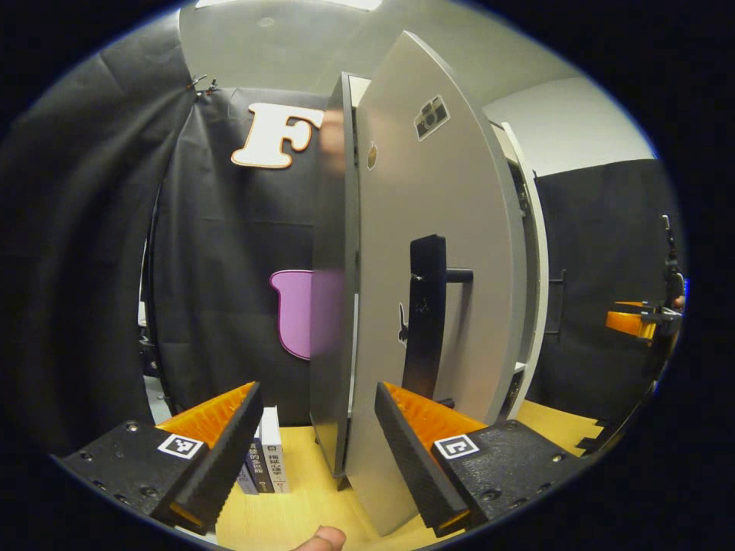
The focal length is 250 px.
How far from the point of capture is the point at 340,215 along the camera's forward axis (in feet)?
1.166

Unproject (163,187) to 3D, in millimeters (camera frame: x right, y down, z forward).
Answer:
(-517, -272, 435)

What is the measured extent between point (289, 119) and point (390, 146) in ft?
1.912

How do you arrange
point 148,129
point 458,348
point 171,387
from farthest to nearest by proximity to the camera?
point 171,387 > point 148,129 > point 458,348

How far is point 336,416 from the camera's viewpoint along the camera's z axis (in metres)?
0.327

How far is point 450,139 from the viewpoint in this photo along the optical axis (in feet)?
0.491

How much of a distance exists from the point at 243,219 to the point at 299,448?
2.601 ft

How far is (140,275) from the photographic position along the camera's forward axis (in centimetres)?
39.4

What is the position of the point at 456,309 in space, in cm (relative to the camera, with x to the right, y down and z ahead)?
(6.0, 2.5, 15.5)

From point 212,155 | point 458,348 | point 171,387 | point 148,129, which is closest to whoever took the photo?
point 458,348

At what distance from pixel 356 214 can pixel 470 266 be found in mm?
217

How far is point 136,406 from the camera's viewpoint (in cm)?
30.5

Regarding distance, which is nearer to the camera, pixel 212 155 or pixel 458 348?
pixel 458 348

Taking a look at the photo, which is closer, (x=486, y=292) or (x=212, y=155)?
(x=486, y=292)

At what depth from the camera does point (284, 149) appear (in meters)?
0.592

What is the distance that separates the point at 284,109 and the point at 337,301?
0.717 m

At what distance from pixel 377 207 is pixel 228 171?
52.3 cm

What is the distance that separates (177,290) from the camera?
47.4cm

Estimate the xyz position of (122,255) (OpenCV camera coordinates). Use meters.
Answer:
(-0.528, -0.056, 0.333)

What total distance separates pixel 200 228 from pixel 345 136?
457mm

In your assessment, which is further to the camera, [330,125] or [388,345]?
[330,125]

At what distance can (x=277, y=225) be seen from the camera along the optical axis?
60.6 cm

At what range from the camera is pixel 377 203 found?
286 mm
